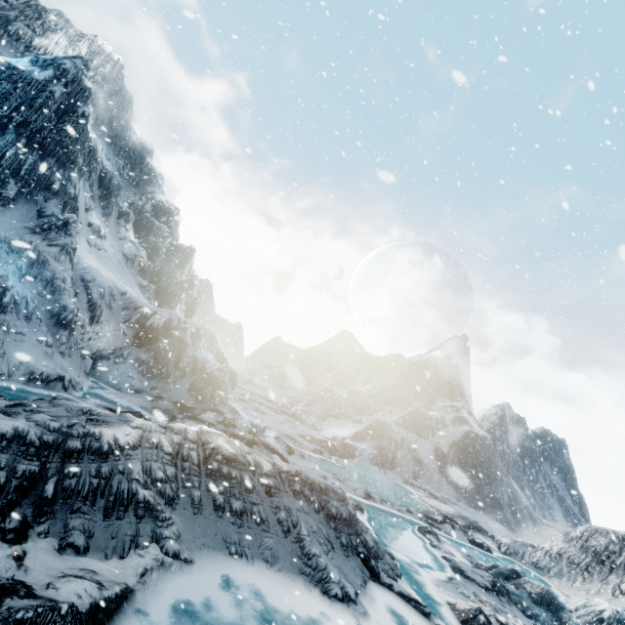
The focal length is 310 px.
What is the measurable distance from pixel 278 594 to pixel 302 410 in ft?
154

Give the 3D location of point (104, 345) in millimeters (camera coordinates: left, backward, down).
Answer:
(11839, -17828, 1866)

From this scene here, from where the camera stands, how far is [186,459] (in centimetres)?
823

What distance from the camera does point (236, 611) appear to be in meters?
5.71

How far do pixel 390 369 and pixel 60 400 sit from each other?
7377 centimetres

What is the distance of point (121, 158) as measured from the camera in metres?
37.0

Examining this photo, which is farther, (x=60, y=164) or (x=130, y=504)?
(x=60, y=164)

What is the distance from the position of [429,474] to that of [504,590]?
3214 cm

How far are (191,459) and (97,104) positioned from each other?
39.7 meters

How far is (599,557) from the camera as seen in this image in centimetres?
2089

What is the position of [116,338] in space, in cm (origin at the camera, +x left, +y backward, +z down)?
(1173, -1872, 155)

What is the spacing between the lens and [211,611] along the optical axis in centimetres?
545

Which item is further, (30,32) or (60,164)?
(30,32)

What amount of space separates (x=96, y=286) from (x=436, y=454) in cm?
4601

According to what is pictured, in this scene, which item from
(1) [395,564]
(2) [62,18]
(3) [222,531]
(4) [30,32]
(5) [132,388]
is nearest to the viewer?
(3) [222,531]

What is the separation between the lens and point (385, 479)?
33.3 meters

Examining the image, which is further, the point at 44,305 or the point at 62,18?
the point at 62,18

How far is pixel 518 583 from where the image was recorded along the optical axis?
42.5ft

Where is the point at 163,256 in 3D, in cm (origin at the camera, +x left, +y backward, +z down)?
(1741, -3653, -656)

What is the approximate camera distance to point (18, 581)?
382cm

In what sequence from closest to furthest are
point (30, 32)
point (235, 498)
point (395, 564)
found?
point (235, 498)
point (395, 564)
point (30, 32)

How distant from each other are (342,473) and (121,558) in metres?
22.3

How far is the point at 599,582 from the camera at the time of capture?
19.7 m
